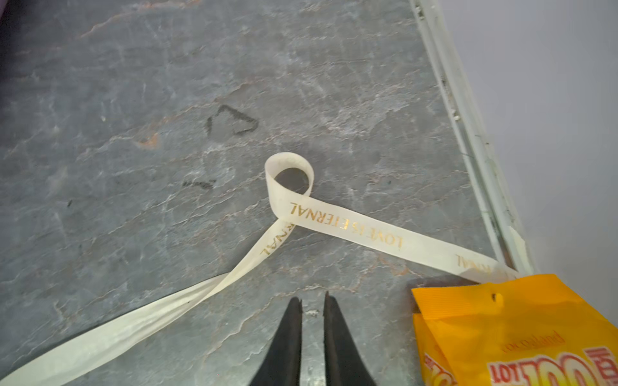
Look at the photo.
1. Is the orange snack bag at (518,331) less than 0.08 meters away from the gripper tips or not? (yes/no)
No.
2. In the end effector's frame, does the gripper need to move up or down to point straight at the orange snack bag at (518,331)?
Down.
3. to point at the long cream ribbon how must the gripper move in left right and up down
Left by 0.157 meters, down by 0.084 meters.
